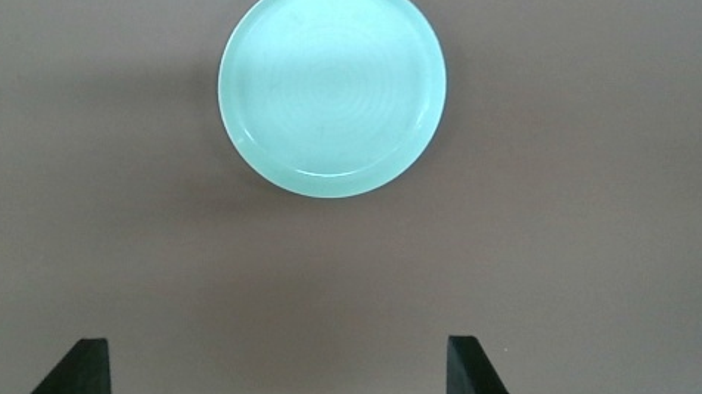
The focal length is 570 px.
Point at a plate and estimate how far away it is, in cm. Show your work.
Position in the image: (334, 78)
Opposite edges: (219, 85), (444, 85)
Size in the image = 444 - 219 = 225 px
Real size ≈ 18.3 cm
Distance = focal length * real size / size in the image = 570 * 18.3 / 225 = 46.4 cm
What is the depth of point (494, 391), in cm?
11.9
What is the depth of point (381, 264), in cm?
52.2
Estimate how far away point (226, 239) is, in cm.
50.2
